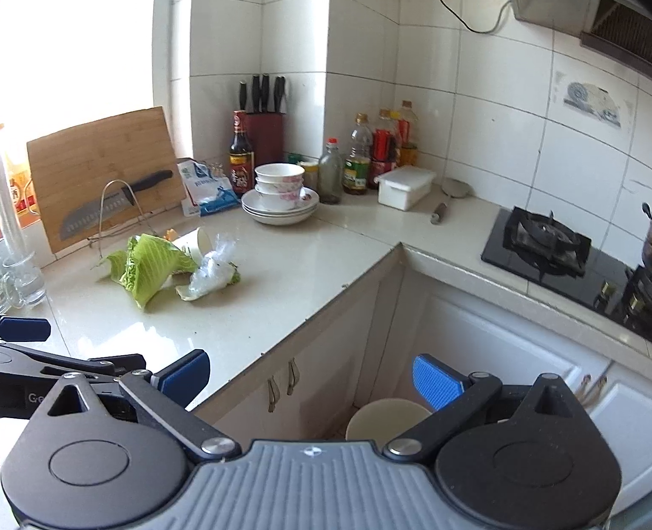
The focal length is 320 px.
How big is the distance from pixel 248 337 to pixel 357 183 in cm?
61.8

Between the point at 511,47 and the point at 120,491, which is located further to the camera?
the point at 511,47

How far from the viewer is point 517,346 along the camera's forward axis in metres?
0.634

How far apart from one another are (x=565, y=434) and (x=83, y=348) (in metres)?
0.514

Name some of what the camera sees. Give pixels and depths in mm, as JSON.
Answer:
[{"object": "tipped paper cup", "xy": [195, 243], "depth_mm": 482}]

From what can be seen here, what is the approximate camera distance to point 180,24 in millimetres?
599

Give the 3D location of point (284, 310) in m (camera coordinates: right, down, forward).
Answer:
(-0.061, 0.068, 0.465)

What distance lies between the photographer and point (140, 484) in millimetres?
38

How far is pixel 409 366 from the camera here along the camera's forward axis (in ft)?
2.892

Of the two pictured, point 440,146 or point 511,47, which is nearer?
point 511,47

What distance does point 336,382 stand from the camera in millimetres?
869

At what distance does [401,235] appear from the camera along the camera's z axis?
70.4cm

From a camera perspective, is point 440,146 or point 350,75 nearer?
point 350,75

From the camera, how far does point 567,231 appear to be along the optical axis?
720 mm

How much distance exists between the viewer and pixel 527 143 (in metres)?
0.845

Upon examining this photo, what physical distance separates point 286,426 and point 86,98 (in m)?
1.011

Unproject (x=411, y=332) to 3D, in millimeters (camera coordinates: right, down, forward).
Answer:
(232, 181, 828)

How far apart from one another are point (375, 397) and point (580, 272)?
2.546ft
